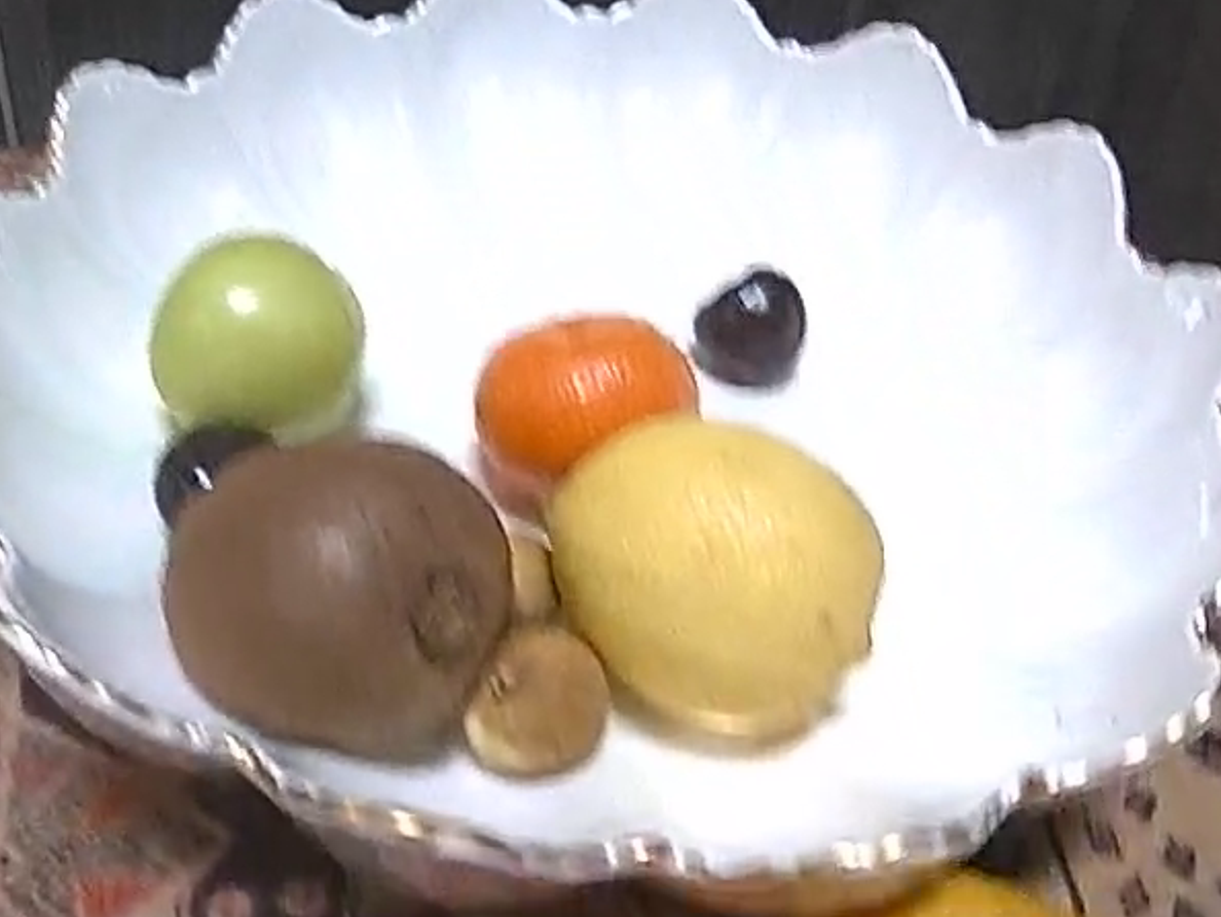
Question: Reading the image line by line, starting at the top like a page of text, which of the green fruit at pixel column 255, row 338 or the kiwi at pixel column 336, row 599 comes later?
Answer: The kiwi

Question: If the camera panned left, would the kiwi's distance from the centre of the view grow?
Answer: No

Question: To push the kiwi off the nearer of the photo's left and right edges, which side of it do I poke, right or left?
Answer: Right

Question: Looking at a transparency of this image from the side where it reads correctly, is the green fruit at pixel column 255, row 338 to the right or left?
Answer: Left

